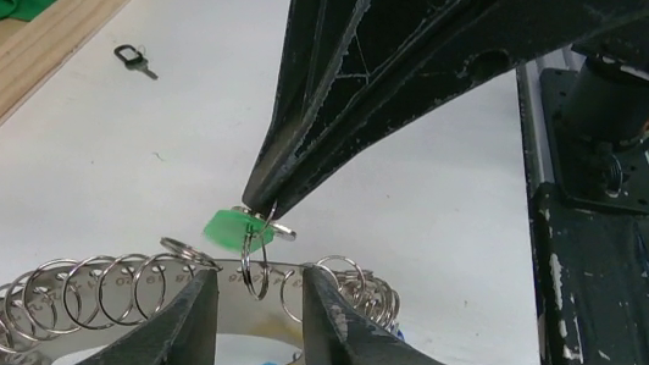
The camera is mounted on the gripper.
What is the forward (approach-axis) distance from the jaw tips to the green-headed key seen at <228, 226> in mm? about 18 mm
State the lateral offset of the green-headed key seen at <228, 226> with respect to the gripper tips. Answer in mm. 10 mm left
